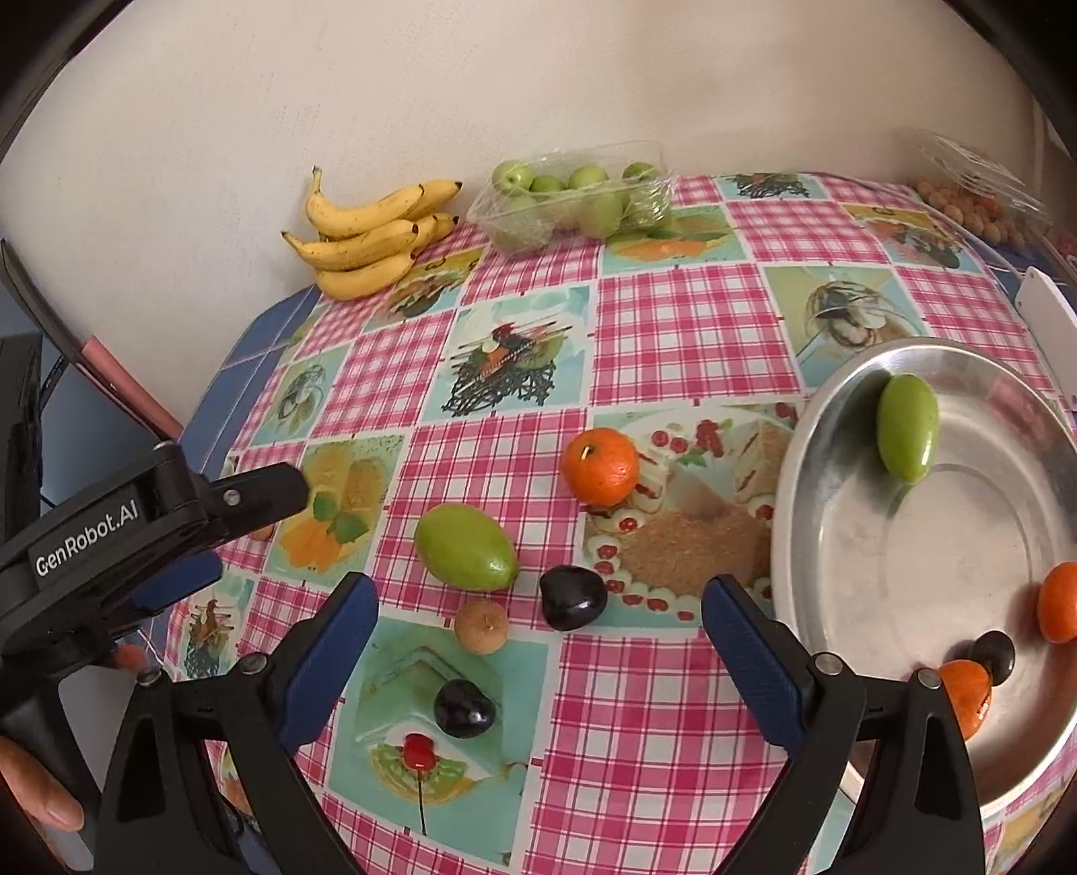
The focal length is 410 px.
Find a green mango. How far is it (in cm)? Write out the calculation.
Pixel: (462, 545)
Edges: (420, 517), (512, 582)
Size in pixels = √((512 - 420)² + (582 - 517)²) = 113 px
Actual size ≈ 5.3 cm
Depth = focal length × actual size / size in pixels = 410 × 5.3 / 113 = 19.2 cm
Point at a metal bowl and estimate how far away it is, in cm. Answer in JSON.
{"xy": [843, 551], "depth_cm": 14.1}
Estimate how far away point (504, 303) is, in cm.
31.2
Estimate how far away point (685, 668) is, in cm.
14.6
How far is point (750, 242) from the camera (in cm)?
25.6
